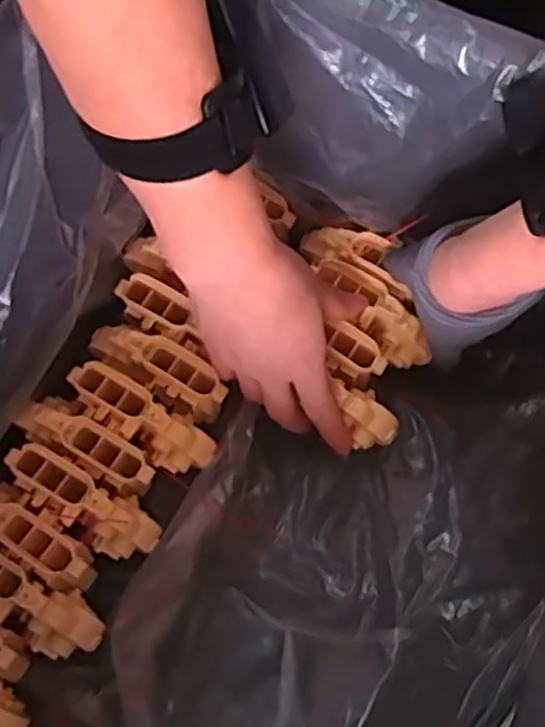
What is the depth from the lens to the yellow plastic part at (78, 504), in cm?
46.0
